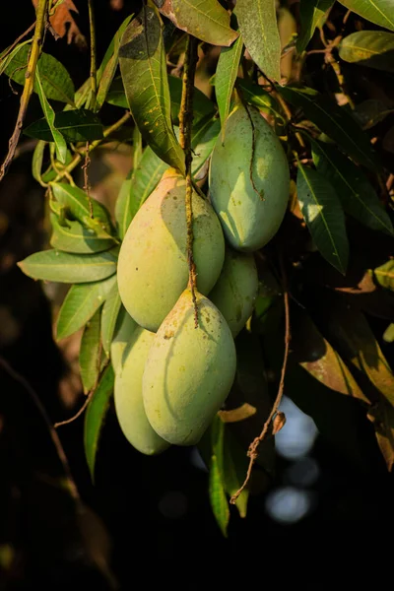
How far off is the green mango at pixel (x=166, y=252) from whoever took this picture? ~32.3 in
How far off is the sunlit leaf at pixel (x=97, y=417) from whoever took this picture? ~41.6 in
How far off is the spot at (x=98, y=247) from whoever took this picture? ~39.0 in
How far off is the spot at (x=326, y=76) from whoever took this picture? ~38.5 in
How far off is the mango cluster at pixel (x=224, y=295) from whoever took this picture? ~33.9 in
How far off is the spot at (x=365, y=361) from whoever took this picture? ~38.3 in
